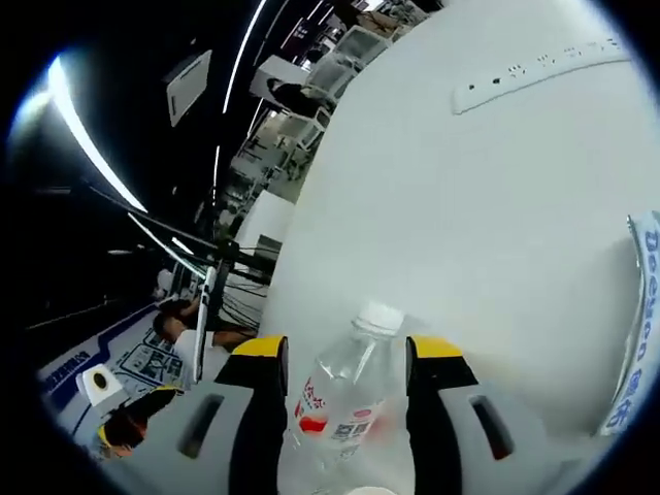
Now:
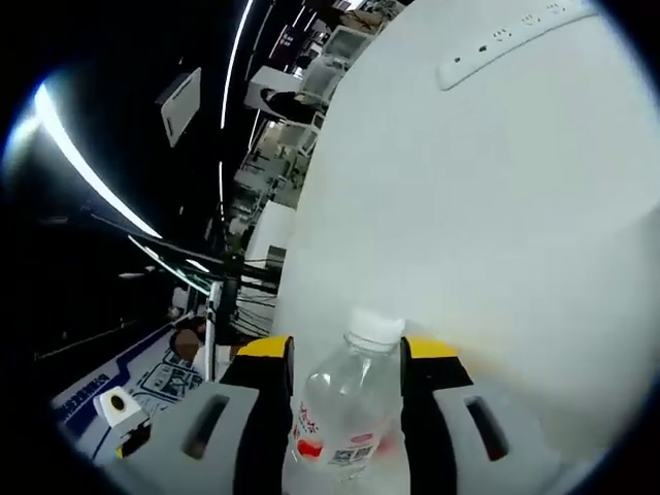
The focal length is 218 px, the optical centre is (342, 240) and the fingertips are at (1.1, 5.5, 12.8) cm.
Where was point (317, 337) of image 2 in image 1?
[313, 336]
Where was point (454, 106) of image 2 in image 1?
[465, 130]
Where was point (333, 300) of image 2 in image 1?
[331, 297]
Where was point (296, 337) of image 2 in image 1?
[290, 337]
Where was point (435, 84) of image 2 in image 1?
[448, 106]
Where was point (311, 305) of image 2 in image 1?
[308, 301]
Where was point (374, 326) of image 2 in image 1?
[379, 312]
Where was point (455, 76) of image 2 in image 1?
[468, 102]
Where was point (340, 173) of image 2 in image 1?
[346, 178]
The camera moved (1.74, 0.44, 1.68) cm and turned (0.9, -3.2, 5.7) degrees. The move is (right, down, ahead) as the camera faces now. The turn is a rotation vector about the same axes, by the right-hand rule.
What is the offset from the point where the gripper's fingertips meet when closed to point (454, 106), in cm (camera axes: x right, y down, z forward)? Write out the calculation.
In image 1: (465, 130)
Lens distortion: too large to triangulate
Depth by eye ≈ 14.2 cm
Right of the camera ≈ 9.6 cm
Down from the camera ≈ -11.5 cm
Offset = (right, down, depth) − fingertips = (9.6, -11.5, 14.2) − (1.1, 5.5, 12.8) = (8.5, -17.0, 1.4) cm
Would the fingertips close on that exact spot? no
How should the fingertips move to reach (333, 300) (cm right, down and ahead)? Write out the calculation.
In image 1: (331, 297)
Lens distortion: small
With the camera's turn undone = (331, 297) rotated by (-0.9, 3.2, -5.7) degrees = (349, 301)
Shift in x = 349 − 333 = 16 px
Pixels from centre = 349 − 342 = 7 px
Depth = (focal length × move right − pixels from centre × move ahead) ÷ shift = (218 × 1.74 − 7 × 1.68) ÷ 16 = (379.32 − 11.76) ÷ 16 = 367.56 ÷ 16 = 23.0 cm
Right of the camera ≈ -0.9 cm
Down from the camera ≈ 6.5 cm
Offset = (right, down, depth) − fingertips = (-0.9, 6.5, 23.0) − (1.1, 5.5, 12.8) = (-2.0, 1.0, 10.2) cm
Would the fingertips close on that exact spot? no
